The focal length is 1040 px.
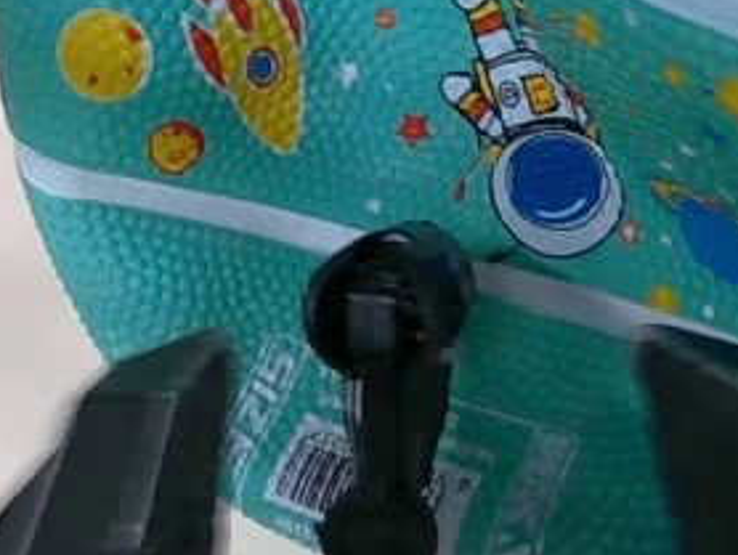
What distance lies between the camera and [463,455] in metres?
0.138

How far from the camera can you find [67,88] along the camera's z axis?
0.146 meters

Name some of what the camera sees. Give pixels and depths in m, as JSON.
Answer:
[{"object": "hose", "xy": [375, 442], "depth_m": 0.106}]

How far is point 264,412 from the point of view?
149 mm

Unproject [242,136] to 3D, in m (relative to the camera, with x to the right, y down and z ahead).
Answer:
(-0.018, -0.020, 0.147)

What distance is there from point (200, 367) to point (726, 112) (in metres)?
0.053

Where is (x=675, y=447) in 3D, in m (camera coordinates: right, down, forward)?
(0.026, 0.014, 0.088)

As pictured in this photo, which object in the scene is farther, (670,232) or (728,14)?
(670,232)

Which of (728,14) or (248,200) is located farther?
(248,200)

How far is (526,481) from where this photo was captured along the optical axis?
0.135 m

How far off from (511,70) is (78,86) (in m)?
0.061

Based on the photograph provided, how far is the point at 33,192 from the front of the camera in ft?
0.503

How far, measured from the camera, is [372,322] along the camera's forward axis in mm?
100

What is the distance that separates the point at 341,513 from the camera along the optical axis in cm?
10.9

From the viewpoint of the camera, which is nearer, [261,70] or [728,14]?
[728,14]

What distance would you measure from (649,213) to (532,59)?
0.081 feet

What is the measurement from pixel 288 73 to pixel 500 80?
30mm

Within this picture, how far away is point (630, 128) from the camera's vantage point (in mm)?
115
